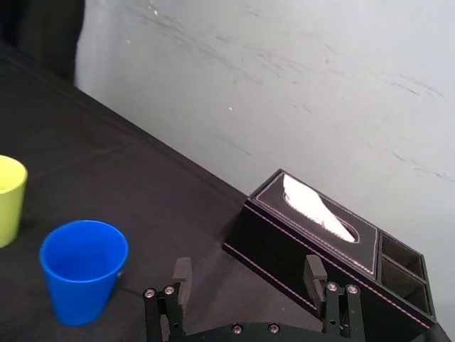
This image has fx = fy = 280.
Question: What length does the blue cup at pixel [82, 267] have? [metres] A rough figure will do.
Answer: 0.09 m

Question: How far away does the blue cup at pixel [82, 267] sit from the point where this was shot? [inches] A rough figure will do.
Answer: 11 in

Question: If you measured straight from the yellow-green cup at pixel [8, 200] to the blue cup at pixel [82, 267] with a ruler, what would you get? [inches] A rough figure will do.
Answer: 4 in

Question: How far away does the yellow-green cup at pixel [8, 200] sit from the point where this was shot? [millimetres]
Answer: 255 mm

